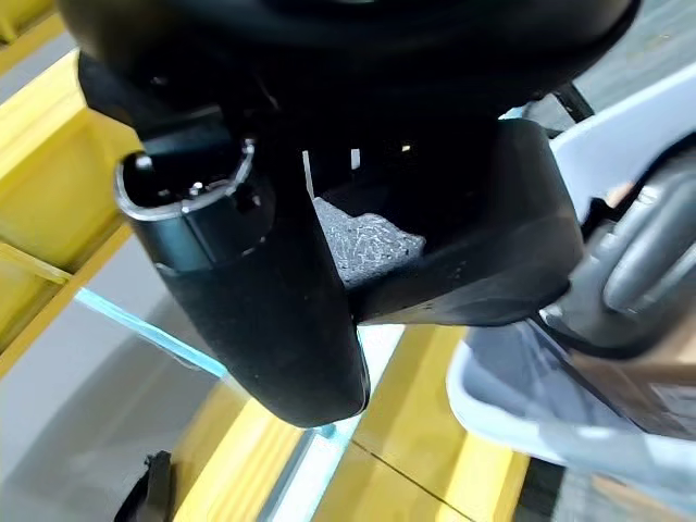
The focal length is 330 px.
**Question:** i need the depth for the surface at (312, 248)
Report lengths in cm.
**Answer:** 6.4 centimeters

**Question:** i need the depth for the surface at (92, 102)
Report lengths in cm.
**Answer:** 5.5 centimeters

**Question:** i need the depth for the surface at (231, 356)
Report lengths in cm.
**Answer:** 6.9 centimeters

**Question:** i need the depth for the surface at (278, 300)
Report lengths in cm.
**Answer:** 6.3 centimeters

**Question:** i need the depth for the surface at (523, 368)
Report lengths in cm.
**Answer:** 35.0 centimeters

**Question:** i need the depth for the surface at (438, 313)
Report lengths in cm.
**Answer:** 8.0 centimeters

